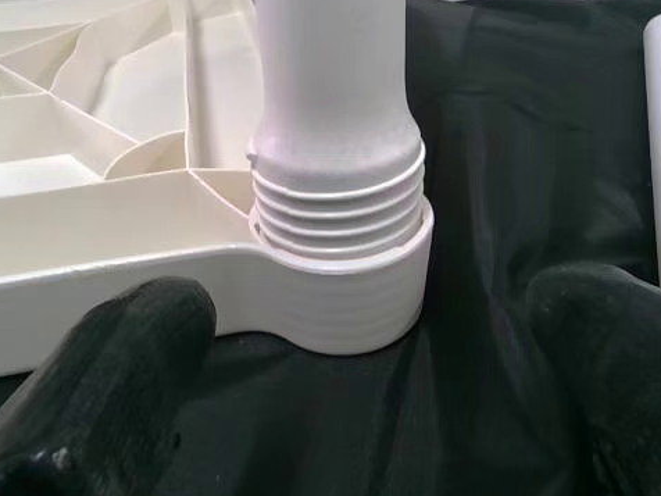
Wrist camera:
Let me know the depth of the point at column 400, row 324. Report lengths in centimeters. Return JSON.

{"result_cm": 15.5}

Distance of the point at column 265, row 313 relative to the point at column 320, row 411 in centimeters? Return JSON.

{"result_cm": 3.1}

Tell me whether the point at column 240, row 346 is closer to the camera than the point at column 614, row 374. Return JSON.

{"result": false}

